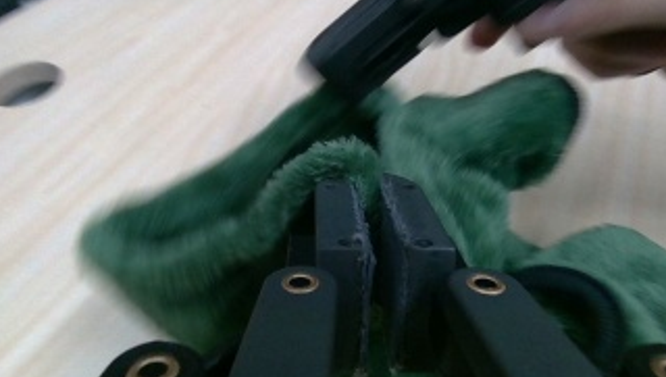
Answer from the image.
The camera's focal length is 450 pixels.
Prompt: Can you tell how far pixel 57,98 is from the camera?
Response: 0.298m

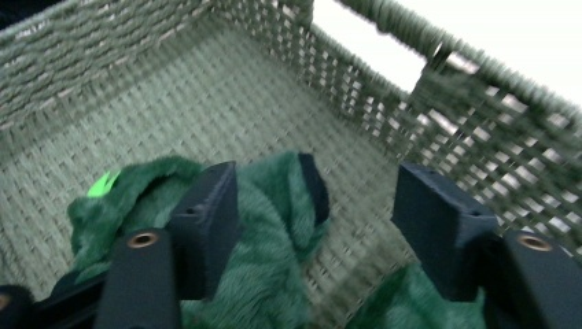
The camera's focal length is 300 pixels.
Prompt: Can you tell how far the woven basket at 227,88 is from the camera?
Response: 0.262m

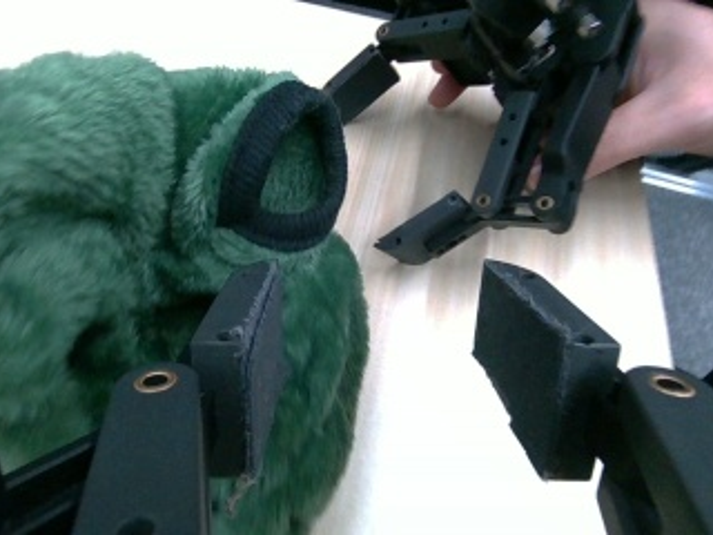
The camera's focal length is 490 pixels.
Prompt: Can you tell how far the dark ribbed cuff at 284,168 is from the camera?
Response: 0.134m

